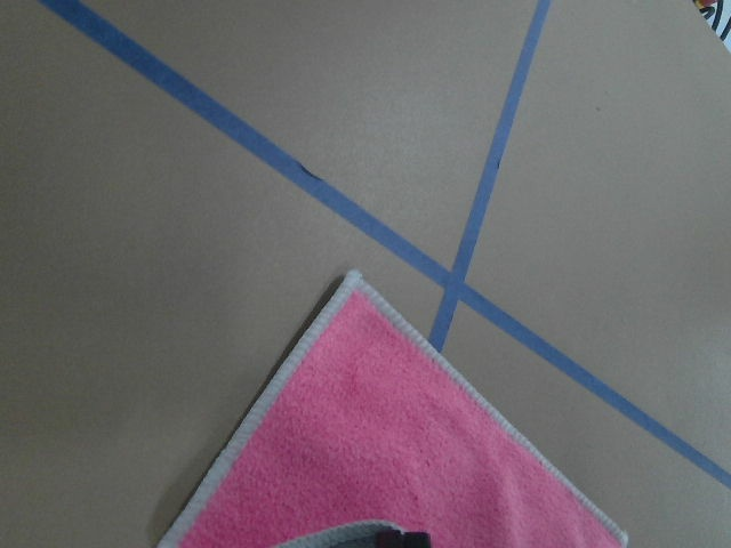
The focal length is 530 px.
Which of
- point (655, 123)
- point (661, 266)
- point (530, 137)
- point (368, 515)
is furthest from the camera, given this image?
point (655, 123)

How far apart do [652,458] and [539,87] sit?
0.256 meters

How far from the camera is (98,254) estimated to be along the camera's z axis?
189 mm

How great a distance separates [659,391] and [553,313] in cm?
11.9

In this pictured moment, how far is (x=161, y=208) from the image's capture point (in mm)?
203

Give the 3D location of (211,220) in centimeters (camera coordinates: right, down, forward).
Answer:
(-6.1, -2.2, 21.2)

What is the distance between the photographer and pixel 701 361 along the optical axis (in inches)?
15.84

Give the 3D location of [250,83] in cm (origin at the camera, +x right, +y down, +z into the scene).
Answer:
(-5.0, -8.4, 23.1)

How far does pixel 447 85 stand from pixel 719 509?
362mm

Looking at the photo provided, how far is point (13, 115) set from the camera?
18.0 cm

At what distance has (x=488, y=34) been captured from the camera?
0.323 metres

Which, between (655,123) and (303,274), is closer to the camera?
(303,274)

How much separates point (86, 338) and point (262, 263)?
0.232 ft

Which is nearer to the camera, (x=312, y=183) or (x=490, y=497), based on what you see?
(x=312, y=183)

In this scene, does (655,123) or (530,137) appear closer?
(530,137)

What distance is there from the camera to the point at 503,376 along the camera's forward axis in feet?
0.934

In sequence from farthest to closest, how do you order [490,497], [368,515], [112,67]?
1. [490,497]
2. [368,515]
3. [112,67]

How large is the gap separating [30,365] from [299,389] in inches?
3.77

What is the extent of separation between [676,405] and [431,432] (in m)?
0.229

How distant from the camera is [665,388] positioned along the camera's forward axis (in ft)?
1.215

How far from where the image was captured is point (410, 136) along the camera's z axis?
276mm

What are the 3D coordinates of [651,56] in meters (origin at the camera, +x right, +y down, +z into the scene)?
(0.234, -0.180, 0.432)

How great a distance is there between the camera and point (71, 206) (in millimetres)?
186
